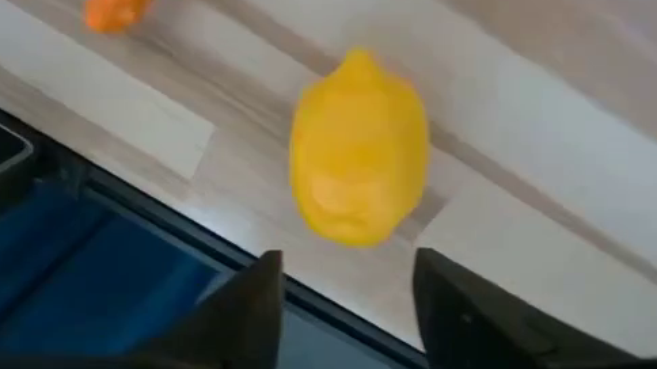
The camera sees the spot at pixel (463, 64) at a depth of 16 centimetres.
In this photo, of the spot at pixel (202, 274) and the spot at pixel (576, 41), the one closer to the camera is the spot at pixel (576, 41).
Looking at the spot at pixel (382, 253) and the spot at pixel (508, 42), what sits nearer the lens is the spot at pixel (508, 42).
In camera coordinates, the spot at pixel (447, 144) has a depth of 18 centimetres.
